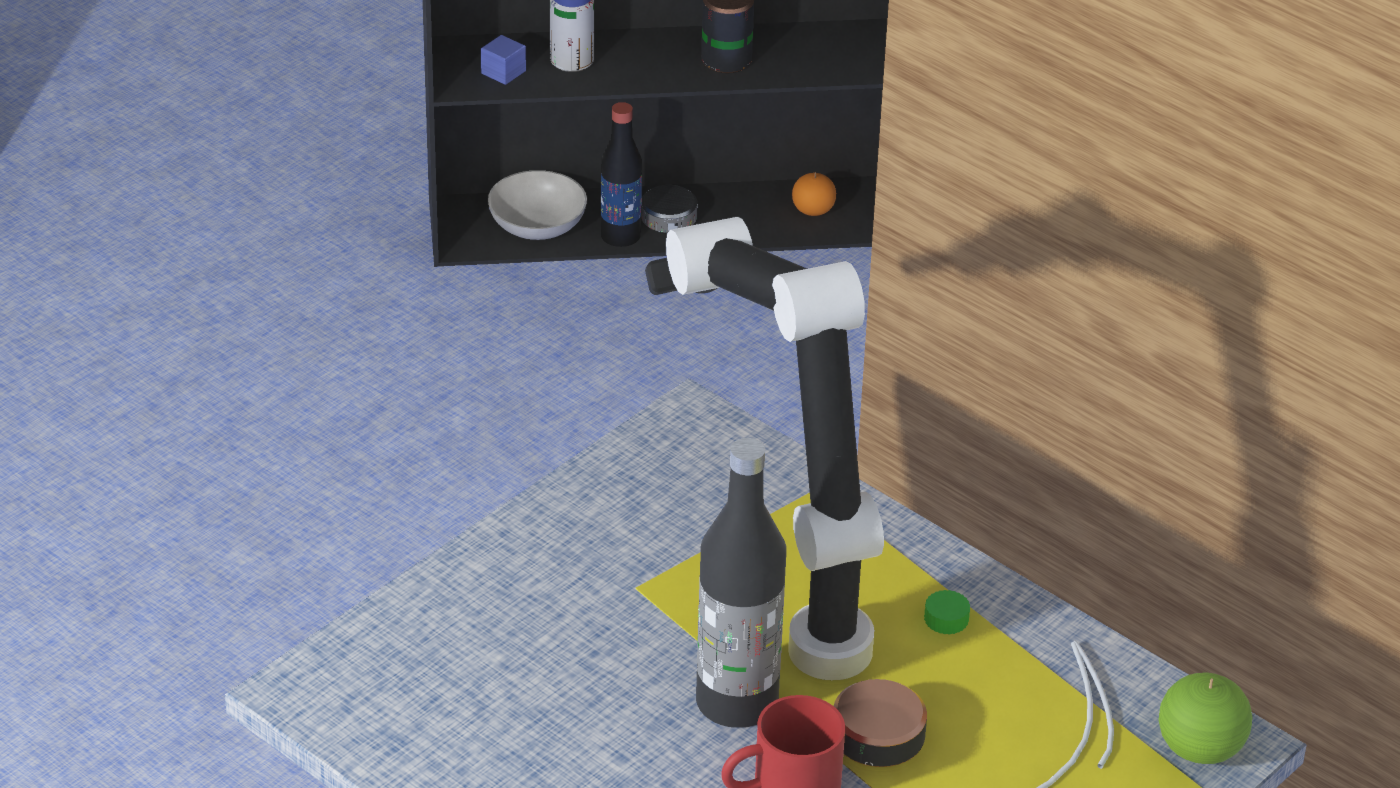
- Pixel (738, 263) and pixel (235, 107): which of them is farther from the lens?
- pixel (235, 107)
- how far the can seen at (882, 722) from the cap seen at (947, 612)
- approx. 18 centimeters
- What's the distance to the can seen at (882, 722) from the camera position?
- approx. 312 centimeters
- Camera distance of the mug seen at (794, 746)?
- approx. 313 centimeters
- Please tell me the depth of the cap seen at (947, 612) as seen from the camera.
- approx. 326 centimeters
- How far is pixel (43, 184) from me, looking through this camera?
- approx. 529 centimeters
